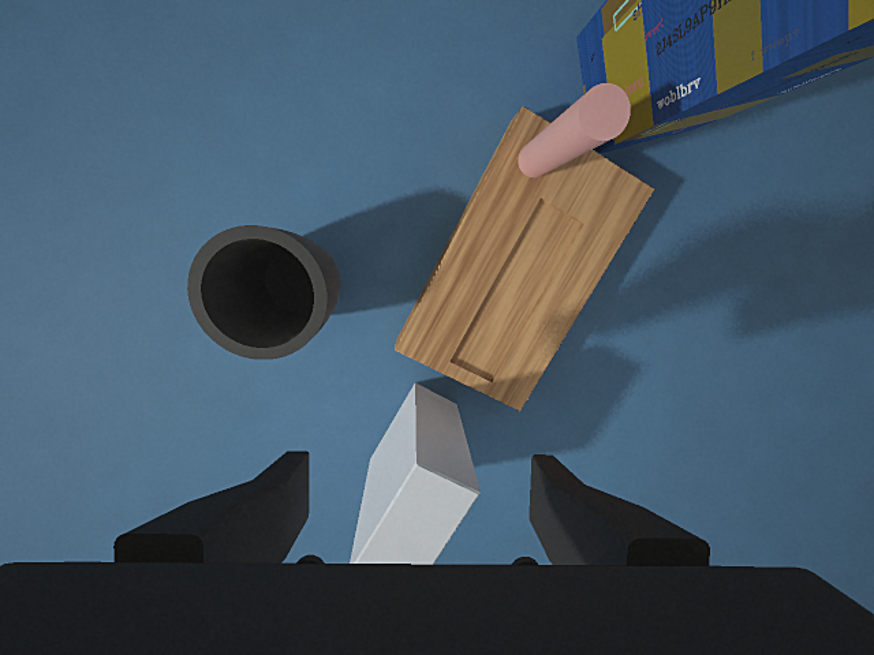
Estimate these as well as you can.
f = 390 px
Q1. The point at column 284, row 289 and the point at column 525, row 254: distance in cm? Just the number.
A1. 11.7

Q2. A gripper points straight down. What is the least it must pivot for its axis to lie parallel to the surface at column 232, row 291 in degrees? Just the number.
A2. 4

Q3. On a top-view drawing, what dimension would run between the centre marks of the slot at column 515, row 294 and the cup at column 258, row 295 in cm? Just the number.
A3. 10.4

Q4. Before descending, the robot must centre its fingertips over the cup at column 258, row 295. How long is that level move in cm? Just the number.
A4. 7.6

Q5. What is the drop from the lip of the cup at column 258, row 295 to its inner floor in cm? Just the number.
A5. 5.0

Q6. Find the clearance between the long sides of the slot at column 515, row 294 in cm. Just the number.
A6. 2.4

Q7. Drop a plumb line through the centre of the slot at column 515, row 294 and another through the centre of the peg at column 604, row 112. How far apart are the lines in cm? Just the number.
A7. 6.0

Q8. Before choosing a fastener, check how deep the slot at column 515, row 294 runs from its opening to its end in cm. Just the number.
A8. 0.3

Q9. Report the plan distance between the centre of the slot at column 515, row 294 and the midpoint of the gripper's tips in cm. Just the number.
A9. 6.5

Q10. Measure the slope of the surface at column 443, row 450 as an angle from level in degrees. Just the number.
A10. 90

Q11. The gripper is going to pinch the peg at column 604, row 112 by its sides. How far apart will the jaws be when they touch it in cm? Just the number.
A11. 1.5

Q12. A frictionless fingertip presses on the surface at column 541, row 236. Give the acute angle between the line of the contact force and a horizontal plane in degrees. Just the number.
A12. 90

